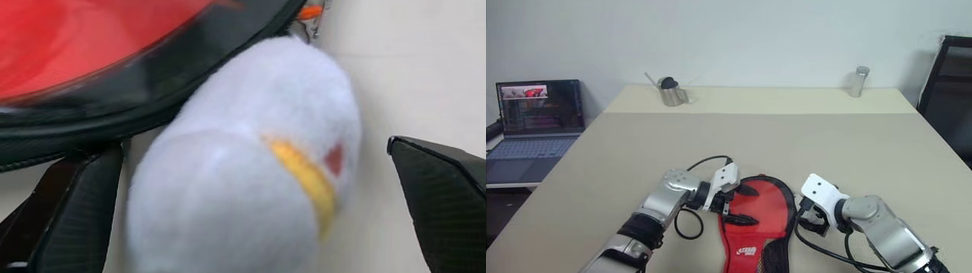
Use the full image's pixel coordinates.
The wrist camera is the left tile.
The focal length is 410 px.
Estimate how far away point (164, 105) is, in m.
0.101
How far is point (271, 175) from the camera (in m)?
0.077
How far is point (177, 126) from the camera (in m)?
0.081
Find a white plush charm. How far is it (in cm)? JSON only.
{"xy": [239, 190], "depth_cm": 7.4}
